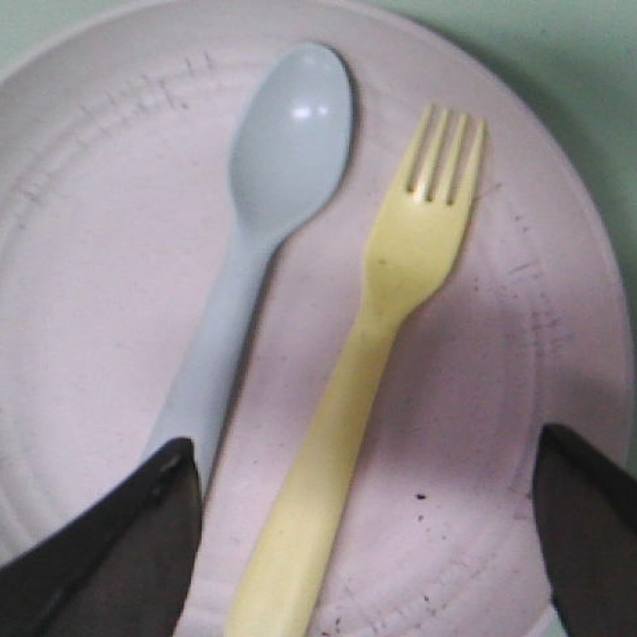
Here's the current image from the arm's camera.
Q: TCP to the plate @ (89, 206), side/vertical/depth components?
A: left 8cm / up 3cm / forward 9cm
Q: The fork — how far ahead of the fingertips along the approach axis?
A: 8cm
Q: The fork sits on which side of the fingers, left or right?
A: right
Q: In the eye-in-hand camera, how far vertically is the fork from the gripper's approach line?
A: up 2cm
